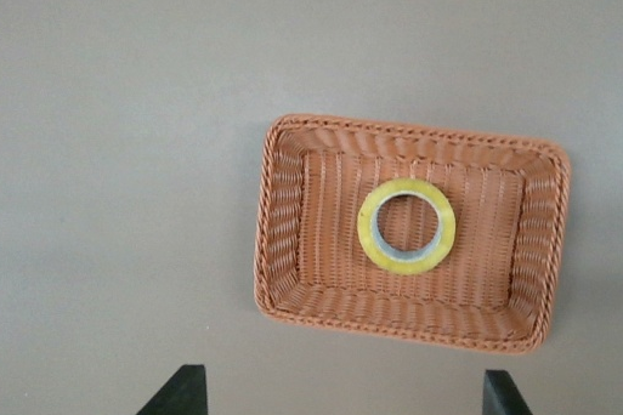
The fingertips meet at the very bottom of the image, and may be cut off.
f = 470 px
(1) For alignment with the tape at (x=400, y=261), would you move the gripper left or right?
Solution: right
(2) In gripper-forward terms, how far away is the tape at (x=400, y=261) from the tips? [inches] No need to be exact. Just the number.
Solution: 15
